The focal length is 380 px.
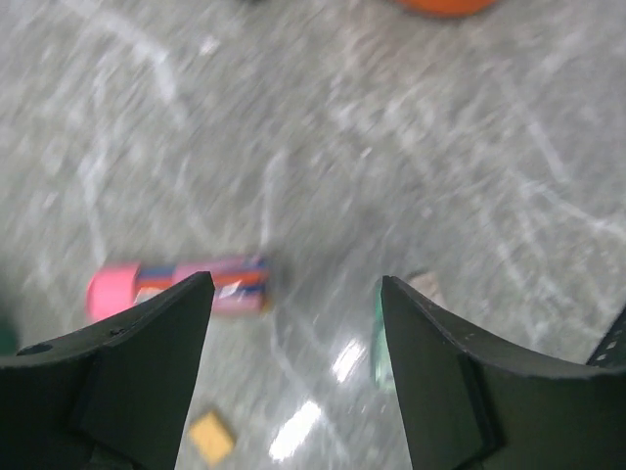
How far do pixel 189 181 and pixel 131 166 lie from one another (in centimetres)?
4.8

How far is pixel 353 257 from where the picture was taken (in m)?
0.313

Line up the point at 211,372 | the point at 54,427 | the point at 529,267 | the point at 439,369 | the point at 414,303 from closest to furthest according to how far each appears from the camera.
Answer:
the point at 54,427 → the point at 439,369 → the point at 414,303 → the point at 211,372 → the point at 529,267

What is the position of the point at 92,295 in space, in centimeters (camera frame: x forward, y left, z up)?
(26.1, 15.1, -4.0)

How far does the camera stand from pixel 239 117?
0.315 metres

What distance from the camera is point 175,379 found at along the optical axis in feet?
0.367

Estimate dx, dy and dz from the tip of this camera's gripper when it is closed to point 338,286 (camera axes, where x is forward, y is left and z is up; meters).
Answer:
(0.161, -0.028, -0.022)

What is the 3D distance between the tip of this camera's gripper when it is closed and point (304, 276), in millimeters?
160

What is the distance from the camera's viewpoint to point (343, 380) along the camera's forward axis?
30.5 centimetres

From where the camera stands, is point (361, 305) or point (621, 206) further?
point (621, 206)

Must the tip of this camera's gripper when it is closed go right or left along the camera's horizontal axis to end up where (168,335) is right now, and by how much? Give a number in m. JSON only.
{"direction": "left", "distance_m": 0.034}

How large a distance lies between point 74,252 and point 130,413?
262 millimetres

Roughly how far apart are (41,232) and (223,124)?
0.167 metres

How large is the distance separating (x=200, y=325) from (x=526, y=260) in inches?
11.39

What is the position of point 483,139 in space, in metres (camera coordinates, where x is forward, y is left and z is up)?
(0.327, -0.148, 0.084)

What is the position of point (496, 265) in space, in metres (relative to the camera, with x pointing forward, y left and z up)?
(0.319, -0.155, -0.024)

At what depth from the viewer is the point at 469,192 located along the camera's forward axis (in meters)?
0.323

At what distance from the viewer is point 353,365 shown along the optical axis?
1.005 ft

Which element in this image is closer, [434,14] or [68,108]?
[68,108]

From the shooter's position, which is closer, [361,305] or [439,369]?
[439,369]

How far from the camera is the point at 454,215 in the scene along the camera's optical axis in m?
0.320

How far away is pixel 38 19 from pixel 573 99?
46.0cm

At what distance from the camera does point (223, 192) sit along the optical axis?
31.0 centimetres

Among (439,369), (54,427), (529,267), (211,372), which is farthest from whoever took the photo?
(529,267)

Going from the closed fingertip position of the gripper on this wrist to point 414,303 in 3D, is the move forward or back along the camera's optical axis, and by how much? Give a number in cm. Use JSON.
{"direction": "back", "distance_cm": 4.0}

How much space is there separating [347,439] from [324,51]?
1.048 feet

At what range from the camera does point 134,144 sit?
0.308 metres
